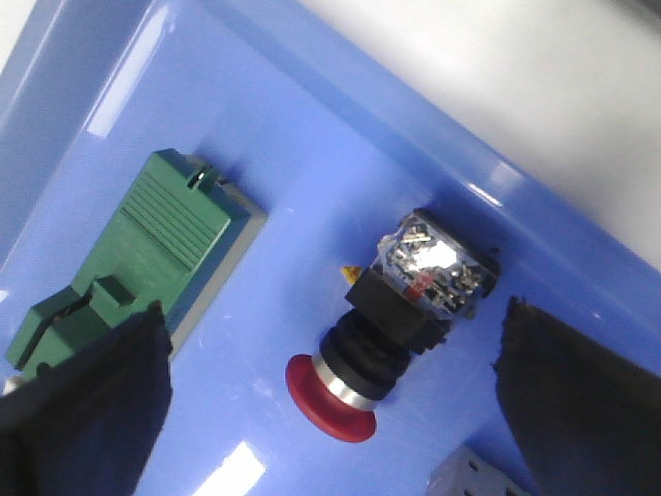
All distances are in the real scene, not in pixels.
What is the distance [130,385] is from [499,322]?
0.444 ft

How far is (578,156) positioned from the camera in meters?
0.174

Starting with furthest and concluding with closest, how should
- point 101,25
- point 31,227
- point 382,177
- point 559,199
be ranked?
point 31,227, point 101,25, point 382,177, point 559,199

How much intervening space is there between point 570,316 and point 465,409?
5.1 cm

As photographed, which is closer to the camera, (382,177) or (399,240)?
(399,240)

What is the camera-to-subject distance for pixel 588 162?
0.568 ft

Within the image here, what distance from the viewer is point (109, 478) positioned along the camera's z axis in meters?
0.083

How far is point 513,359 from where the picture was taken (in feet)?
0.344

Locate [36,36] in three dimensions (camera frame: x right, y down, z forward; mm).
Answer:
(-123, -79, 214)

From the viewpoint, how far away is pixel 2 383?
268mm

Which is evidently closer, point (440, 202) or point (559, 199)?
point (559, 199)

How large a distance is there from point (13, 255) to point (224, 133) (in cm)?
13.6

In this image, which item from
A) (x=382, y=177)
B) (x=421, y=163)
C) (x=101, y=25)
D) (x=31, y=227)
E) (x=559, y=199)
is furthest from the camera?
(x=31, y=227)

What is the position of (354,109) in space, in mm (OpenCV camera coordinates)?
(8, -40, 176)

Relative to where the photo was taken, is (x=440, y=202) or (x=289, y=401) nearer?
(x=440, y=202)

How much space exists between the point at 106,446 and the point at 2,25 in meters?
0.266

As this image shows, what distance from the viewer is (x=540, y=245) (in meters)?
0.152

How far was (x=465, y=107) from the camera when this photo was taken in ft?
0.610

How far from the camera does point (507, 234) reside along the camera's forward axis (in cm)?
16.5

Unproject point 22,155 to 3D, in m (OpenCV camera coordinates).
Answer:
(-0.141, -0.032, 0.233)

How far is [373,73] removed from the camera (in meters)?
0.165

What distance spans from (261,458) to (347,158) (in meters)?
0.134

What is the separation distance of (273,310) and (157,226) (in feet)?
0.192
